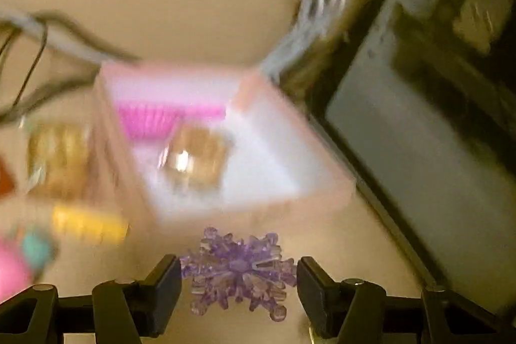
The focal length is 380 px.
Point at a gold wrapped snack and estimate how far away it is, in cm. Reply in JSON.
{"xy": [194, 157], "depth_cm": 34.4}
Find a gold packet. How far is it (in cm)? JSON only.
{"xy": [58, 159], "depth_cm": 28.7}
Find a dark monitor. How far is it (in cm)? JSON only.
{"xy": [487, 94], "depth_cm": 30.6}
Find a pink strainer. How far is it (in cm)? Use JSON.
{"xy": [166, 119], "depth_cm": 36.6}
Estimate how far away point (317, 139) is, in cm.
38.0
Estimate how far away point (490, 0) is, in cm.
28.2
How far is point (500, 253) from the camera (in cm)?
29.5
